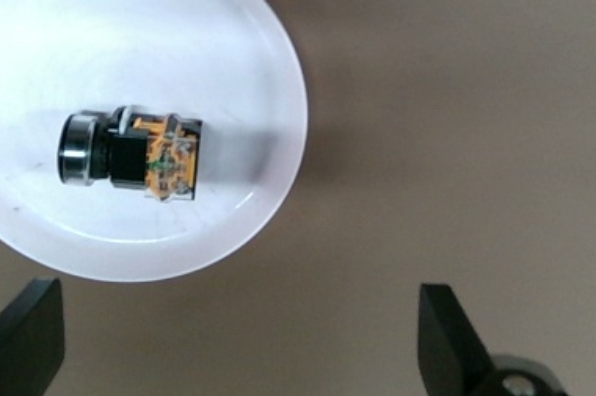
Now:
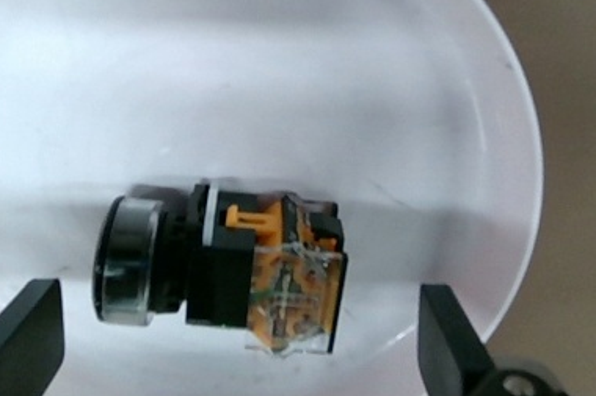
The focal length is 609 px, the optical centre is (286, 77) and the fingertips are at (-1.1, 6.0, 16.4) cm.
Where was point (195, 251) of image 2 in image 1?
[115, 138]
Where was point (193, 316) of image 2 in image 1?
[115, 178]
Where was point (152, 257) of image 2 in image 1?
[91, 145]
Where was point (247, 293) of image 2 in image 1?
[144, 163]
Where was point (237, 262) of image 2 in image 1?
[138, 144]
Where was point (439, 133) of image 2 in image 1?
[258, 82]
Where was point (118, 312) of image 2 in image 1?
[72, 177]
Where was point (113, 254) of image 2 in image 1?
[69, 143]
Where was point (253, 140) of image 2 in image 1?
[151, 83]
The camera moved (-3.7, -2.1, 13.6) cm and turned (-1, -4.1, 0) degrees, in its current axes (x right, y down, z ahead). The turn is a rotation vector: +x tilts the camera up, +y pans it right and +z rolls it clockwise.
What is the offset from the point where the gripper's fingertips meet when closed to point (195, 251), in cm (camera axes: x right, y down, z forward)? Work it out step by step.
In image 1: (115, 138)
Lens distortion: small
Corrected for the turn = (115, 138) rotated by (1, 4.1, 0) degrees = (161, 126)
Disparity in y = 126 - 251 = -125 px
Pixels from centre = 126 - 77 = 49 px
Depth = (focal length * move down - pixels from centre * move ahead) / disparity = (609 * (-2.1) - 49 * 13.6) / (-125) = (-1278.9 - 666.4) / (-125) = -1945.3 / (-125) = 15.6 cm
Right of the camera = (x - centre x) * depth / focal length = (195 - 286) * 15.6 / 609 = -2.3 cm
Down from the camera = (y - centre y) * depth / focal length = (251 - 77) * 15.6 / 609 = 4.5 cm
From the fingertips = (right, down, depth) - fingertips = (-2.3, 4.5, 15.6) - (-1.1, 6.0, 16.4) = (-1.2, -1.5, -0.8) cm
Between the fingers? maybe
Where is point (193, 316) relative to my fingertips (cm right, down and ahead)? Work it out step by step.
In image 1: (115, 178)
Lens distortion: small
Corrected for the turn = (115, 178) rotated by (1, 4.1, 0) degrees = (162, 165)
Disparity in y = 165 - 316 = -151 px
Pixels from centre = 165 - 77 = 88 px
Depth = (focal length * move down - pixels from centre * move ahead) / disparity = (609 * (-2.1) - 88 * 13.6) / (-151) = (-1278.9 - 1196.8) / (-151) = -2475.7 / (-151) = 16.4 cm
Right of the camera = (x - centre x) * depth / focal length = (193 - 286) * 16.4 / 609 = -2.5 cm
Down from the camera = (y - centre y) * depth / focal length = (316 - 77) * 16.4 / 609 = 6.4 cm
From the fingertips = (right, down, depth) - fingertips = (-2.5, 6.4, 16.4) - (-1.1, 6.0, 16.4) = (-1.4, 0.4, 0.0) cm
Between the fingers? yes
